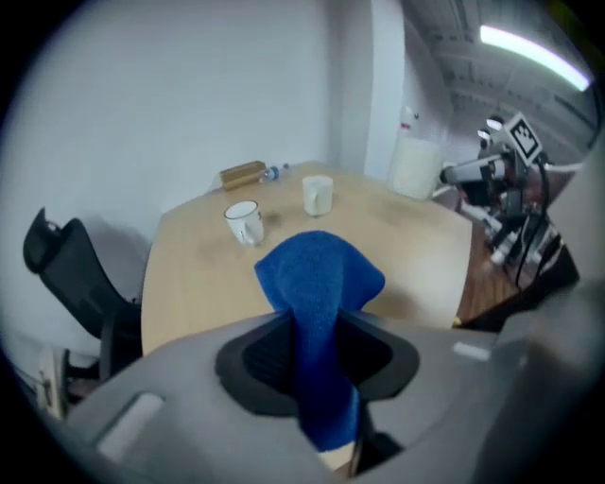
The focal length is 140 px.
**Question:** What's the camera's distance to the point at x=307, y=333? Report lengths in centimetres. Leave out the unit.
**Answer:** 8.3

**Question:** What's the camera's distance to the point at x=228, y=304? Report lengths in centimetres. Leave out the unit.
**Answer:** 22.8

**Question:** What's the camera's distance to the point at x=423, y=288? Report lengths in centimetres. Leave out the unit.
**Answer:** 22.1

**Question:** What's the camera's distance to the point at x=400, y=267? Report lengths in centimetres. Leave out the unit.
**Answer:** 26.2

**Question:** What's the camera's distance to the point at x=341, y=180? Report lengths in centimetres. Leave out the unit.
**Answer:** 63.4

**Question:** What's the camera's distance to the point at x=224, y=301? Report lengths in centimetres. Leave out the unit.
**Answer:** 23.3

